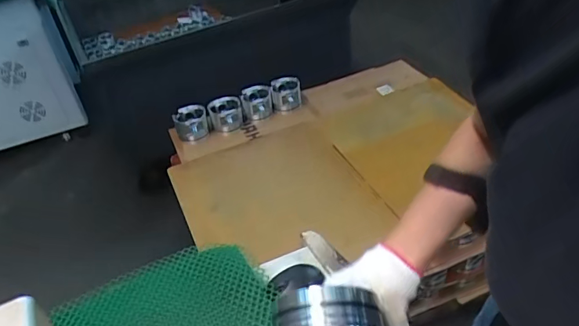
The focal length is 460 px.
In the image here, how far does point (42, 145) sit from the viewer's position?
228.8cm

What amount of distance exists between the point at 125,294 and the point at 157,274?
0.05 meters

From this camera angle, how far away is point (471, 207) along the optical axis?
0.51m

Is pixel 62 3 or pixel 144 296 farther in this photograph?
pixel 62 3

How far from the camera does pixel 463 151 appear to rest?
51.1 cm

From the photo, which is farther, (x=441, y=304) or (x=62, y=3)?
(x=62, y=3)

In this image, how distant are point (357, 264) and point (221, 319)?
24.2 cm

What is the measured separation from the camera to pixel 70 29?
2168 mm

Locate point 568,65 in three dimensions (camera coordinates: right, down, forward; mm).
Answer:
(147, -51, 243)

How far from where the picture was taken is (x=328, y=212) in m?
1.79

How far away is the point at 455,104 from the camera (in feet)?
5.41

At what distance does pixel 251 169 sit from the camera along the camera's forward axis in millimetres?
1501

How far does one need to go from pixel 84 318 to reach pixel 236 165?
2.765ft

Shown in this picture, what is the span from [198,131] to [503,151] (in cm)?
139.2

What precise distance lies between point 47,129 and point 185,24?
33.36 inches

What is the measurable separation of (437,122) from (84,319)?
1.27 metres

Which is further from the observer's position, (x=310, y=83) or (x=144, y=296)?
(x=310, y=83)

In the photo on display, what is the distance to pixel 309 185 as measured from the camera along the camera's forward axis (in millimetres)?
1730

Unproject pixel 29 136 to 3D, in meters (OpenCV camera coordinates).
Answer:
(-1.267, -0.131, 2.245)

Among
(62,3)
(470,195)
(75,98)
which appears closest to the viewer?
(470,195)

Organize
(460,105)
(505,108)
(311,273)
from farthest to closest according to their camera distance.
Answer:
(460,105)
(311,273)
(505,108)

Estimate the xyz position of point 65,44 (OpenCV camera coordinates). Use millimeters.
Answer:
(-1084, -572, 2235)

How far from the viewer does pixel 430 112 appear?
62.94 inches
